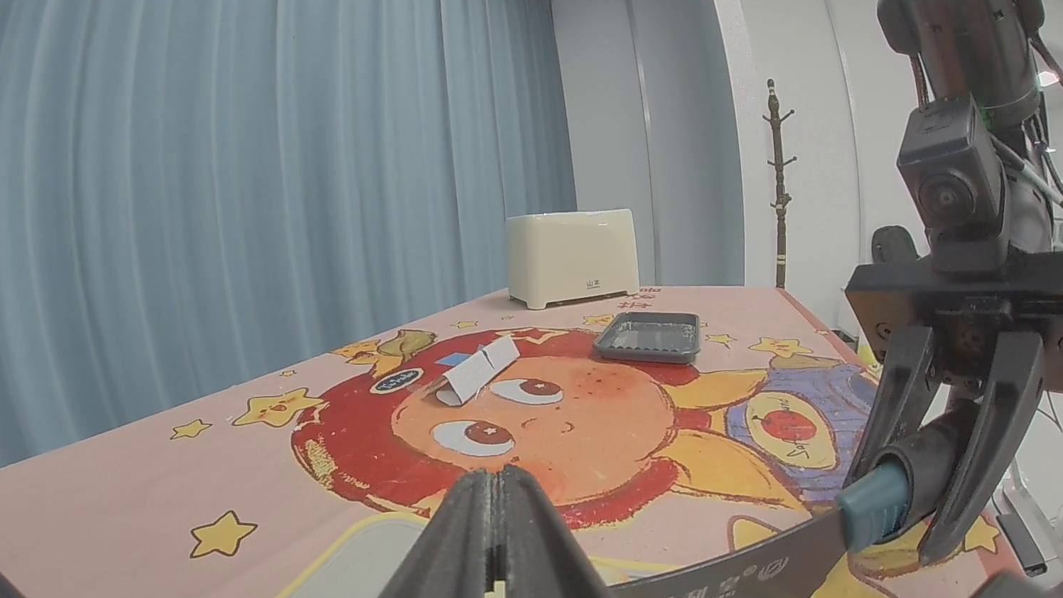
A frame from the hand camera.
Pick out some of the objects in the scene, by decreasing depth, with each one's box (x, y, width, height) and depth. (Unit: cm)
- cream toaster: [507, 209, 133, 100], 61.3 cm
- black plastic tray: [595, 311, 105, 52], 39.8 cm
- white folded card: [437, 336, 82, 70], 30.3 cm

